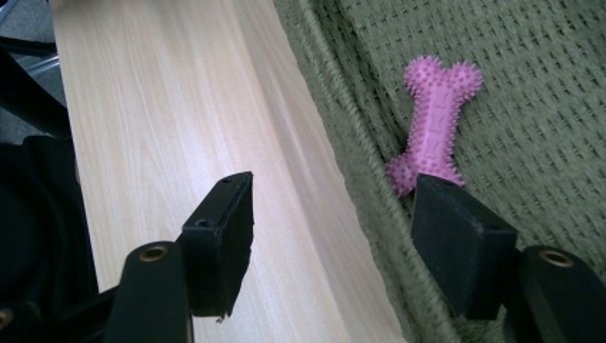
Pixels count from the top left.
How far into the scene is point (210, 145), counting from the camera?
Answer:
~290 millimeters
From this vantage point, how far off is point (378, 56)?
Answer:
~282 millimeters
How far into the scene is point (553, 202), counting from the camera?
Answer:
~233 millimeters
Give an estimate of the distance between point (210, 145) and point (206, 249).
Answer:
~234 millimeters
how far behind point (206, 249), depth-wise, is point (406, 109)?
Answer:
~196 millimeters
